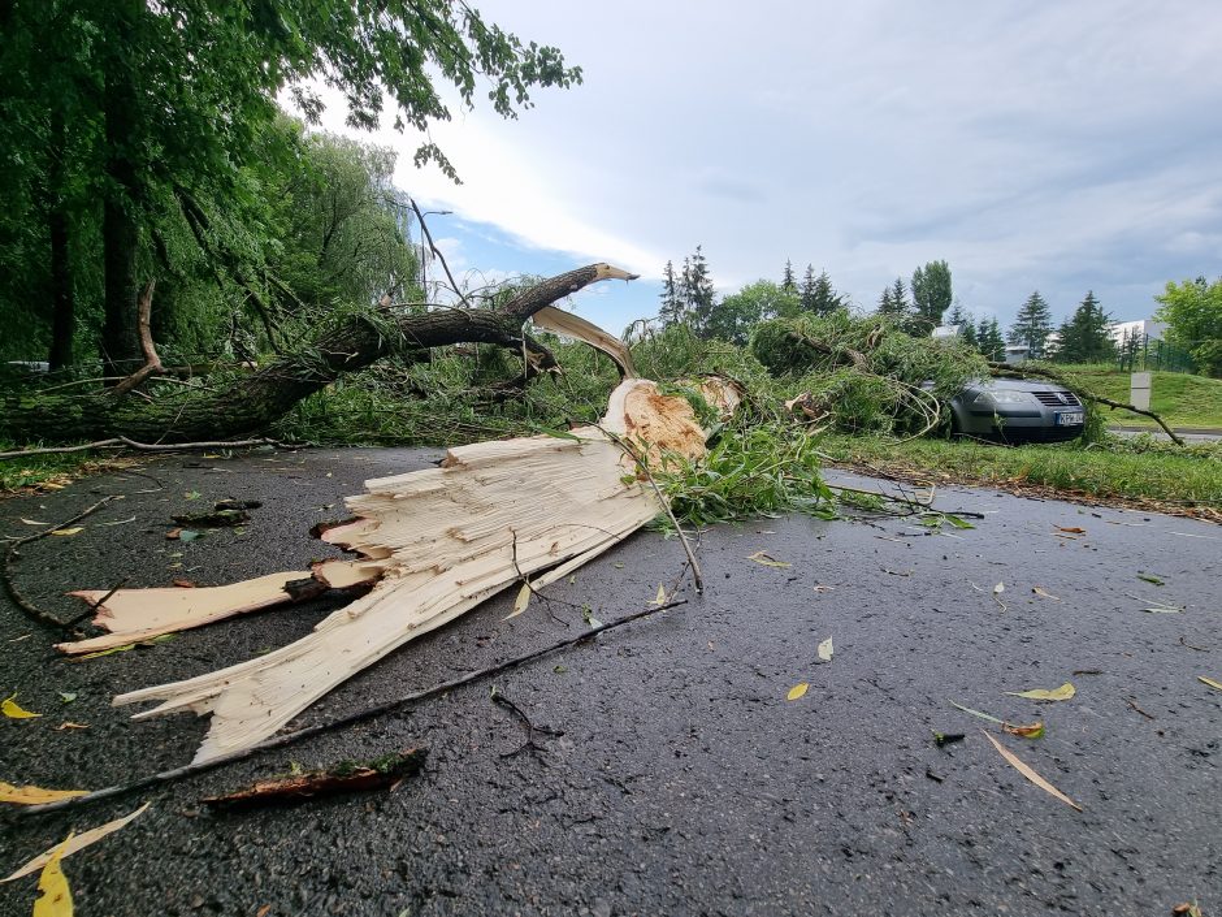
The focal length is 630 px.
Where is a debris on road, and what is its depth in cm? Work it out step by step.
Location: (329, 782)
Edges: (202, 800), (423, 761)
Size in the image = √((423 - 202)² + (800 - 761)²) = 224 px
Actual size ≈ 28.9 cm
Distance from the camera = focal length × actual size / size in the image = 630 × 28.9 / 224 = 81.3 cm
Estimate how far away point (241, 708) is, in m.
0.90
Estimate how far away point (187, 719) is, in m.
0.90
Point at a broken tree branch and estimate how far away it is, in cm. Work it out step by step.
Location: (333, 723)
Edges: (16, 817), (681, 604)
Size in the image = √((681 - 16)² + (817 - 604)²) = 698 px
Actual size ≈ 95.7 cm
Distance from the camera = focal length × actual size / size in the image = 630 × 95.7 / 698 = 86.4 cm
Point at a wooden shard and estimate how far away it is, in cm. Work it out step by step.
Location: (453, 556)
Edges: (135, 717), (687, 405)
Size in the image = √((687 - 135)² + (717 - 405)²) = 634 px
Actual size ≈ 132.0 cm
Distance from the camera = focal length × actual size / size in the image = 630 × 132.0 / 634 = 131.2 cm
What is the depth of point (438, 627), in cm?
113.9
